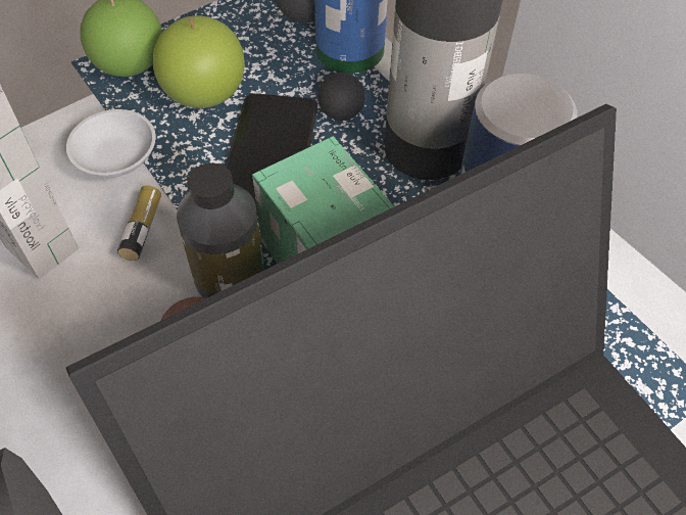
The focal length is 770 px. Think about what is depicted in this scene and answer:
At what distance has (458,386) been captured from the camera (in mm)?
490

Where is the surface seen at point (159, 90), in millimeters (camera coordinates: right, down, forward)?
(-175, -159, 725)

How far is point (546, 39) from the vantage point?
1097mm

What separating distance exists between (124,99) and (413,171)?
284mm

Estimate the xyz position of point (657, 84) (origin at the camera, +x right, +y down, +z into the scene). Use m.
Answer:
(0.396, -0.218, 0.978)

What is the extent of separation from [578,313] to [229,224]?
0.797 ft

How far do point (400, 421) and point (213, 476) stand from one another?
0.406ft

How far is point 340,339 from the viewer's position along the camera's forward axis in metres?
0.41

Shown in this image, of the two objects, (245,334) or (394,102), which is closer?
(245,334)

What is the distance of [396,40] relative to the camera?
57.3 centimetres

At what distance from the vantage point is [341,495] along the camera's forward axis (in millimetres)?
483

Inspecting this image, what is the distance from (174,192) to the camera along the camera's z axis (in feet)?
2.15

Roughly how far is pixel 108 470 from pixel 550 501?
29.5 centimetres

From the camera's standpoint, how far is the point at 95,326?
0.58 metres

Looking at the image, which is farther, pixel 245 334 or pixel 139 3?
pixel 139 3

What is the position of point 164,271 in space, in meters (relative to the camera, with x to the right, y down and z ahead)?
(-0.143, 0.011, 0.611)

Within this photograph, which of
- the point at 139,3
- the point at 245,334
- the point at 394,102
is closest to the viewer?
the point at 245,334

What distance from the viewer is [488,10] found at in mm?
529

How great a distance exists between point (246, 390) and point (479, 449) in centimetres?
19.4

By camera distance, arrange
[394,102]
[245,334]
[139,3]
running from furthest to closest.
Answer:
[139,3]
[394,102]
[245,334]

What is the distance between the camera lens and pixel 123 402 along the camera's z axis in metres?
0.36

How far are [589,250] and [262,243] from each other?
0.26 meters
